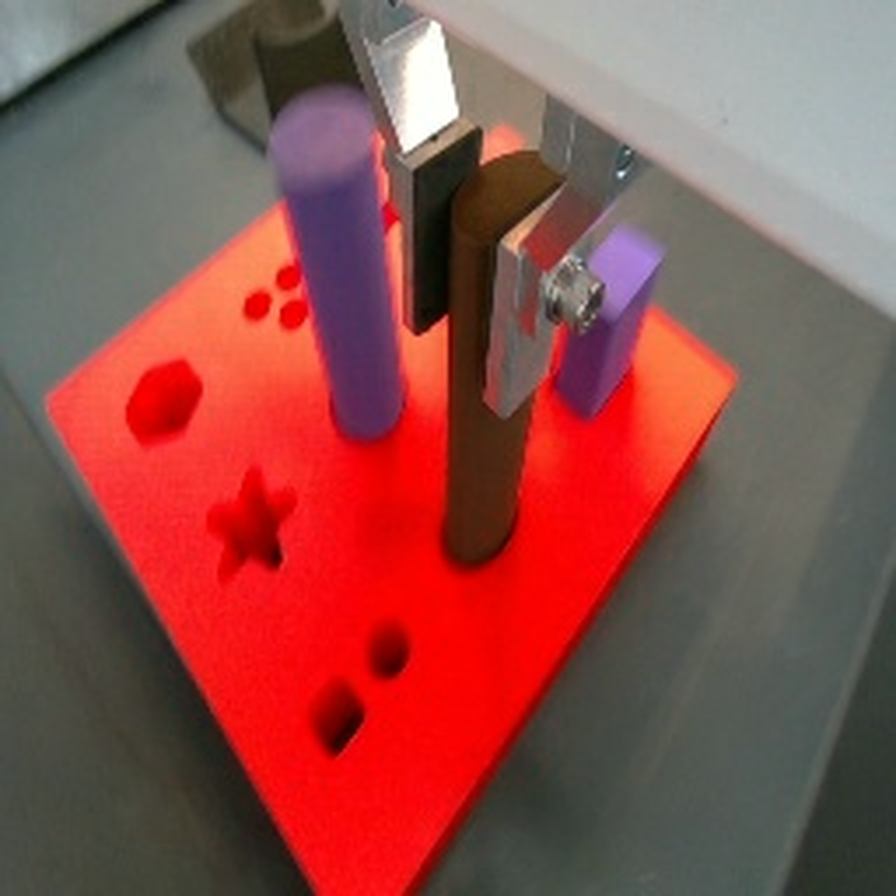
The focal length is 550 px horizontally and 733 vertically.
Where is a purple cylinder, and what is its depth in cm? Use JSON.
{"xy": [344, 264], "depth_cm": 17.5}
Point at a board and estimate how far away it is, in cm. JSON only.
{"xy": [526, 705], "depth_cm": 19.3}
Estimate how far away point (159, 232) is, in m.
0.372
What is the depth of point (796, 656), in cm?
24.6
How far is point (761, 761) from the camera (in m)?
0.228
